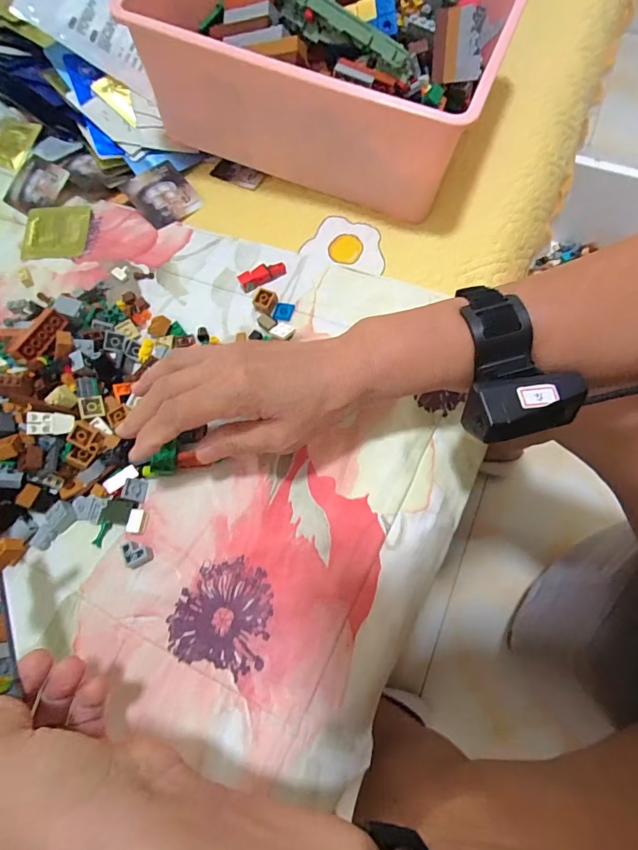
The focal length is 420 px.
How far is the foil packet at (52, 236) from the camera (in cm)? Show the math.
Opposite edges: (24, 233), (89, 233)
Physical size ~ 6.5 cm
Size in the image = 89 - 24 = 65 px
Distance from the camera = focal length * physical size / size in the image = 420 * 6.5 / 65 = 42.0 cm
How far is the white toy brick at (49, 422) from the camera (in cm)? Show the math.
Opposite edges: (25, 423), (74, 425)
Physical size ~ 3.6 cm
Size in the image = sqrt((74 - 25)**2 + (425 - 423)**2) = 49 px
Distance from the camera = focal length * physical size / size in the image = 420 * 3.6 / 49 = 30.9 cm
